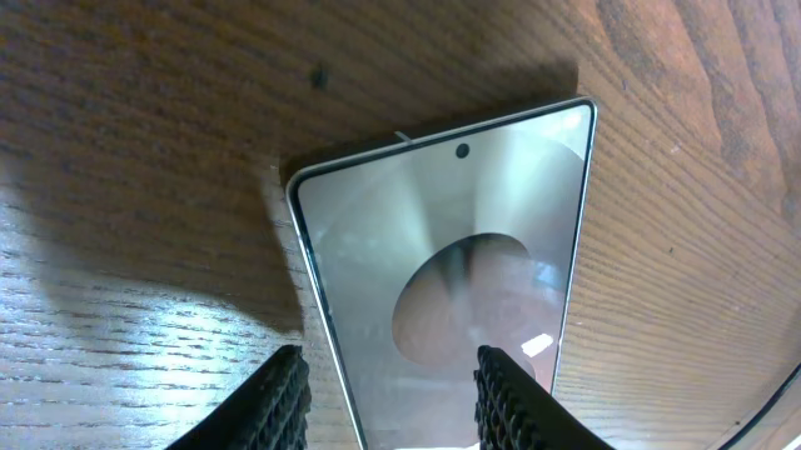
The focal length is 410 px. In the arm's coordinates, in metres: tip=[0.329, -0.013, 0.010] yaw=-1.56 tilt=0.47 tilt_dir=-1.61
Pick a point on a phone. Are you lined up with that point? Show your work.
Phone: pixel (438, 216)
Spot straight below the gripper: (377, 333)
Gap right in the picture ≈ 0.015 m
Gap up in the picture ≈ 0.032 m
Picture right, in the arm's axes = (cos(yaw), sin(yaw)) = (cos(-1.56), sin(-1.56)) = (0.011, -1.000)
Picture up, in the arm's axes = (-sin(yaw), cos(yaw)) = (1.000, 0.011)
Move = gap right × picture right + gap up × picture up = 0.015 × (0.011, -1.000) + 0.032 × (1.000, 0.011) = (0.032, -0.015) m
Target = tip + move = (0.329, -0.013) + (0.032, -0.015) = (0.361, -0.028) m
Distance to move = √(0.032² + (-0.015)²) = 0.035 m
Lined up (within 0.02 m)? 0.035 ≥ 0.02, so no
